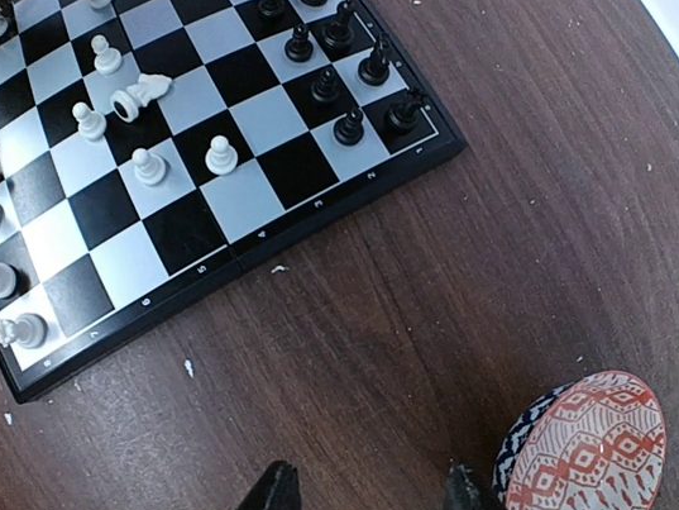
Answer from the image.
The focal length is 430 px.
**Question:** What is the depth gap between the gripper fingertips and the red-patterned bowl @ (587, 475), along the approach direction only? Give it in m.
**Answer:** about 0.08 m

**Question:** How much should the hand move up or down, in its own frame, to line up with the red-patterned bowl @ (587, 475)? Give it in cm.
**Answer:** down by 13 cm

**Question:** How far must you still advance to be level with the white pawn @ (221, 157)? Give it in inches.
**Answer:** about 5 in

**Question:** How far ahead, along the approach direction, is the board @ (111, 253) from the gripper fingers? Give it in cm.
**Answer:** about 10 cm

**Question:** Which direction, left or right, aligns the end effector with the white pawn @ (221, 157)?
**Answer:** left

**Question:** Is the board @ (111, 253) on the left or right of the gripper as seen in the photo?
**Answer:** left

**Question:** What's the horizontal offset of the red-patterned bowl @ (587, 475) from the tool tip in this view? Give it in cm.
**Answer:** right by 14 cm

